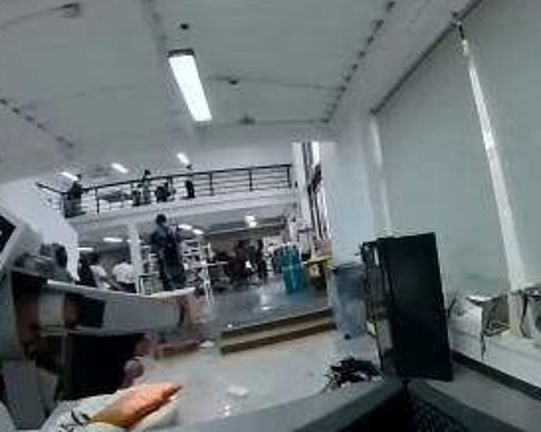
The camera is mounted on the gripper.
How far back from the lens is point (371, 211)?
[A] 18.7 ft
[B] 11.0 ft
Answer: B
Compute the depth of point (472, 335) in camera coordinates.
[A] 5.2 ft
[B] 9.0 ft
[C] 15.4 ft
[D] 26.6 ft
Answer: A
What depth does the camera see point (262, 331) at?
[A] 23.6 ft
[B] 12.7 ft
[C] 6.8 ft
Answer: B
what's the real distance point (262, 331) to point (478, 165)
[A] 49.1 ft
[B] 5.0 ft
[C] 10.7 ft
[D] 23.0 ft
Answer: C
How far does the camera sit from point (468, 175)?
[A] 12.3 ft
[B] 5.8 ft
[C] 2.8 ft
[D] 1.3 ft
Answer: B
